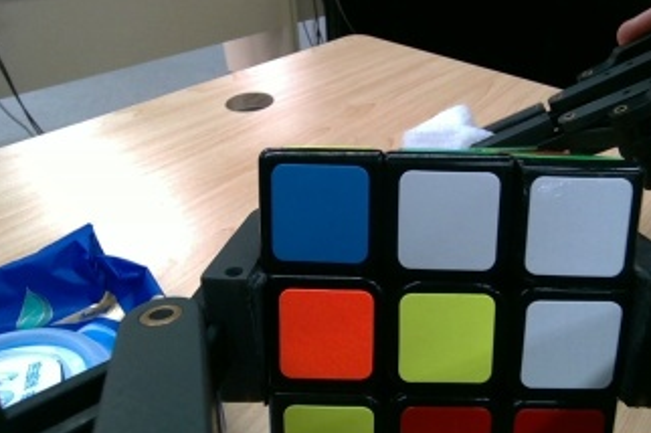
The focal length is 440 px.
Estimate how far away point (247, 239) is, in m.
0.087
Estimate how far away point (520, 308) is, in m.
0.075
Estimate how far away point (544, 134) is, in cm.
20.4
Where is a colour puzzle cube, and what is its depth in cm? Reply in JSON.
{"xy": [449, 257], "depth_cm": 7.4}
